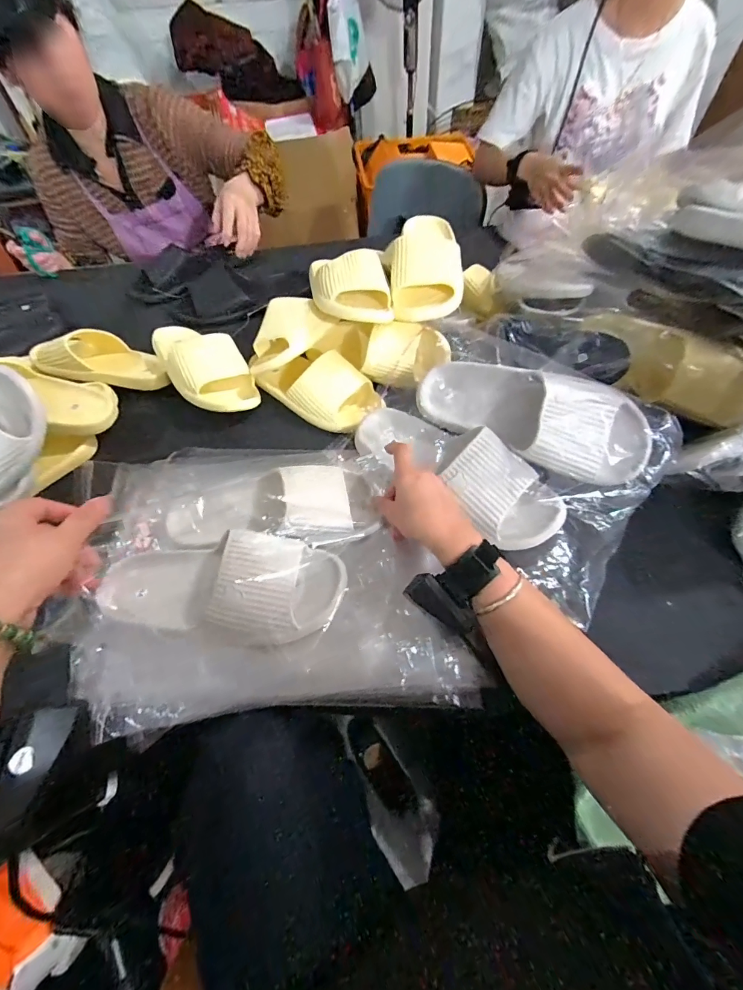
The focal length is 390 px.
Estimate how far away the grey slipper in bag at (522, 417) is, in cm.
46.8
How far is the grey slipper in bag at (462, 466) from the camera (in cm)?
48.4
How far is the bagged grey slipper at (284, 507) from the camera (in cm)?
47.4
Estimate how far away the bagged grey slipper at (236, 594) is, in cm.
41.5
